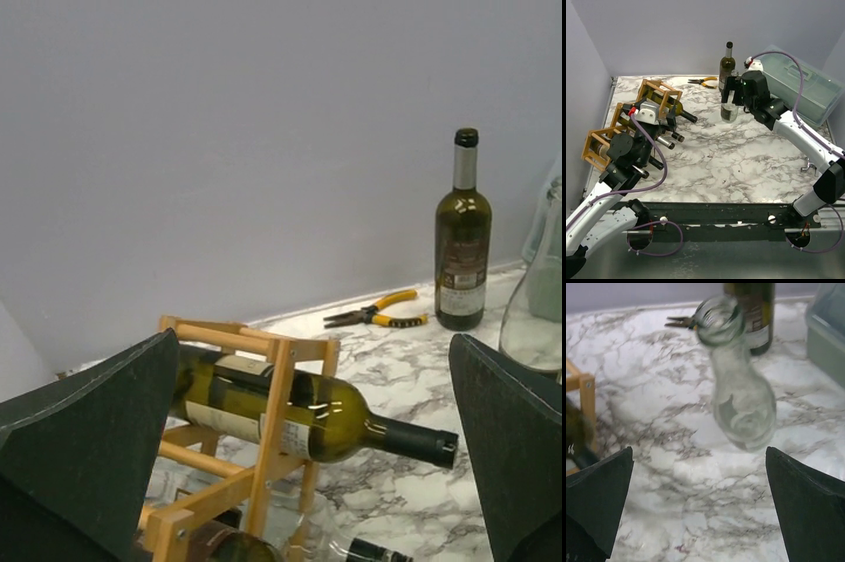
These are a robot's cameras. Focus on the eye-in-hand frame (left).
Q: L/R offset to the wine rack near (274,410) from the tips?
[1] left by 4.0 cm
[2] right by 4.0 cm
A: [1]
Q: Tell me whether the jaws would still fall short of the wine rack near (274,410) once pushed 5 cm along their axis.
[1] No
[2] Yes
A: [2]
